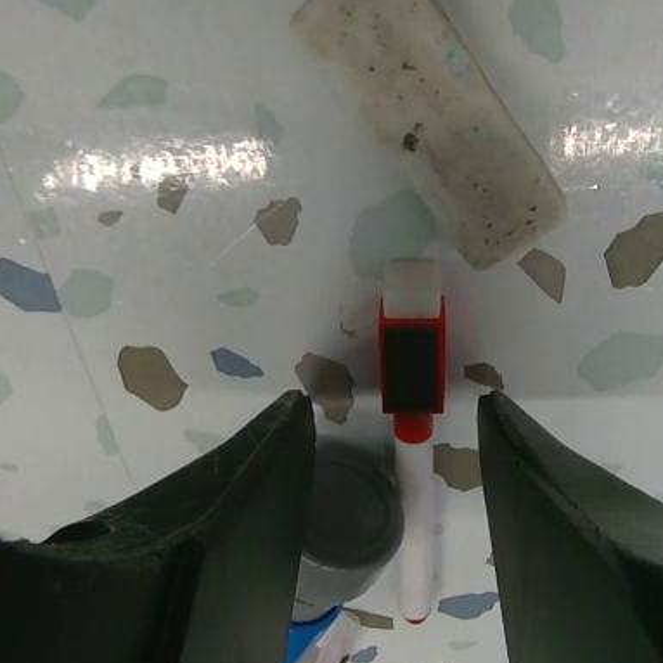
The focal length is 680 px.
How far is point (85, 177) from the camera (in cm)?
13.0
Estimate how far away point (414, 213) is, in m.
0.132
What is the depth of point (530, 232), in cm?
12.0
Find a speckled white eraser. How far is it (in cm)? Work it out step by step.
Pixel: (376, 25)
Edge pixels: (388, 142), (481, 73)
Size in pixels = √((481 − 388)² + (142 − 73)²) = 116 px
True size ≈ 1.8 cm
Depth = focal length × true size / size in pixels = 680 × 1.8 / 116 = 10.6 cm
